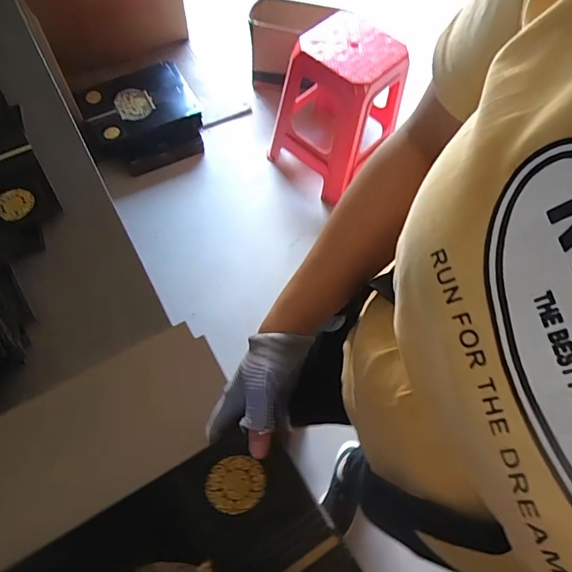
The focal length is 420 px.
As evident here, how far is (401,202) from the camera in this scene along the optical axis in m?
0.355

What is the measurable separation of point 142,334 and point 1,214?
10.14 inches

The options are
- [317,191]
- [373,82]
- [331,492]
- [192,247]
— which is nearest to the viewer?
[331,492]

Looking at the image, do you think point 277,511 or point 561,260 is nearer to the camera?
point 561,260

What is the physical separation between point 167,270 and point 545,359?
1220 mm

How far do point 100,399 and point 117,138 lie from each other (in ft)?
3.485

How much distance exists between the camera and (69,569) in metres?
0.365

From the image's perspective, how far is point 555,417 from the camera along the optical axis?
0.474ft

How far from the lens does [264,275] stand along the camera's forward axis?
4.532 ft

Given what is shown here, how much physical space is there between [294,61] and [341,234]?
1.028m

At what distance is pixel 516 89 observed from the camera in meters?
0.168

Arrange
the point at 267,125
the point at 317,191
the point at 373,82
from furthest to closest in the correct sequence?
1. the point at 267,125
2. the point at 317,191
3. the point at 373,82

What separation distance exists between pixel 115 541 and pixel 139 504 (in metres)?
0.035

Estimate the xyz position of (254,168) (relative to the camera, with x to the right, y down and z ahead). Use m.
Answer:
(-0.115, -0.438, 1.549)

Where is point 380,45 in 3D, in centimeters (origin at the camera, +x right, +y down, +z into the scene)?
(27.6, -70.3, 121.8)

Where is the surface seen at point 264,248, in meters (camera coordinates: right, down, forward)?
(-0.073, -0.126, 1.394)

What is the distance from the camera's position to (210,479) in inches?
15.29

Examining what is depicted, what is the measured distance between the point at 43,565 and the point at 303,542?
0.230 m

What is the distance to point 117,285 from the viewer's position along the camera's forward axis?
64.3 cm

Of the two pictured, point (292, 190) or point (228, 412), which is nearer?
point (228, 412)

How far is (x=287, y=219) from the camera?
1.441m

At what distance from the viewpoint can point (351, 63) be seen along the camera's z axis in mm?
1169

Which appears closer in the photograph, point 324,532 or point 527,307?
point 527,307
